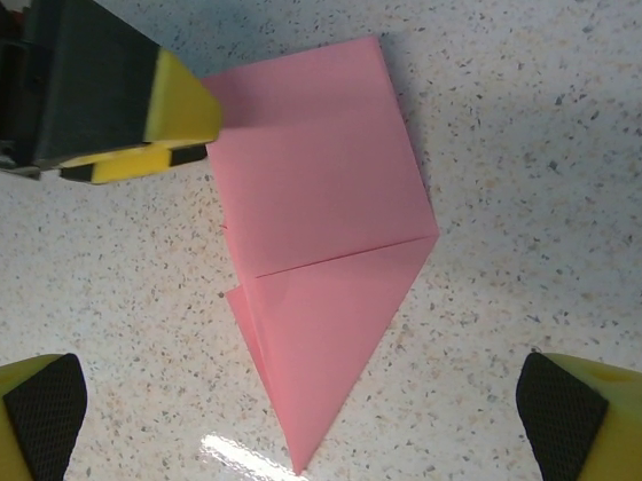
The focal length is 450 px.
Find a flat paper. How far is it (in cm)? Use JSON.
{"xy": [321, 242], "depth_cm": 23.3}
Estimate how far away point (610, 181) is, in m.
0.189
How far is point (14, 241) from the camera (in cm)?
35.3
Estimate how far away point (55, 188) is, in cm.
34.6
